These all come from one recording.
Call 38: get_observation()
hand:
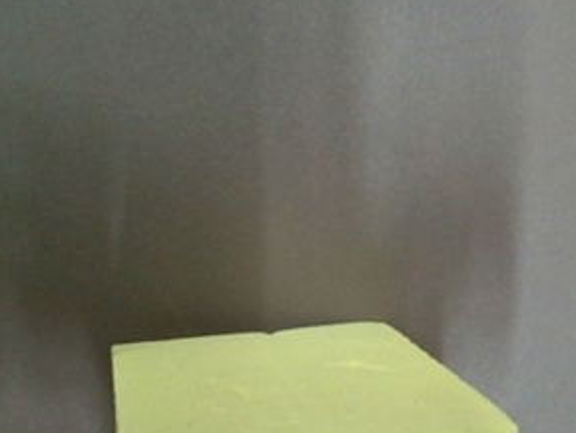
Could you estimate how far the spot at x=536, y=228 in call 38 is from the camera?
0.174 m.
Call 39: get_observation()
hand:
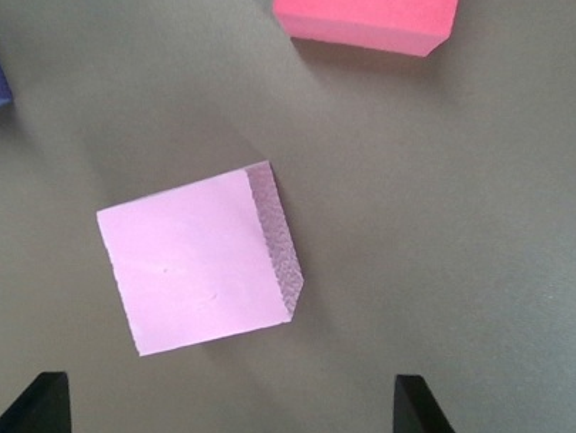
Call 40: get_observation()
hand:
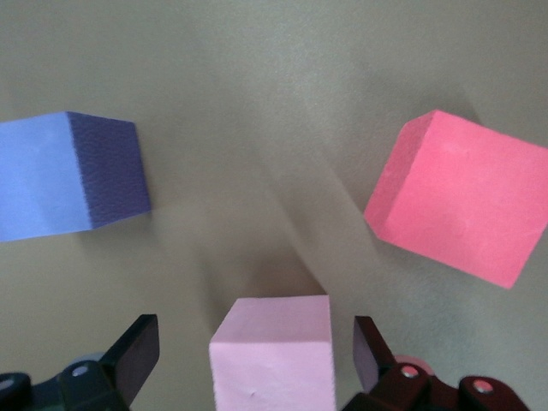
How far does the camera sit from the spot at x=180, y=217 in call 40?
0.222 m.
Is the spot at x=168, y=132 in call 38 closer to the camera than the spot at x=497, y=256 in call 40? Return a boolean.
False
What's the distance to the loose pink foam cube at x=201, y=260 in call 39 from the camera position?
0.208 m.
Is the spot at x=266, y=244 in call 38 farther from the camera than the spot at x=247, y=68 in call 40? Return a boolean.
False
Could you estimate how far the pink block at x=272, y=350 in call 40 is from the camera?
0.164 m.
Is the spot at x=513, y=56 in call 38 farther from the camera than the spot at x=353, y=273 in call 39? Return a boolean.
False
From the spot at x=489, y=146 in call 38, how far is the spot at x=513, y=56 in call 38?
0.020 m.
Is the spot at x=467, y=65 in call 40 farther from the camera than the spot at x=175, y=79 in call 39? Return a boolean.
False
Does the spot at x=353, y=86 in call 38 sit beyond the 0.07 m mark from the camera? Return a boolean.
True
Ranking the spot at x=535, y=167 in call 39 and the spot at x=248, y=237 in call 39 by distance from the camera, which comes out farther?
The spot at x=535, y=167 in call 39.
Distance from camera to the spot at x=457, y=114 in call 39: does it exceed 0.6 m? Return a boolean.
False
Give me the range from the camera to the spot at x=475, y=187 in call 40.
0.140 m.
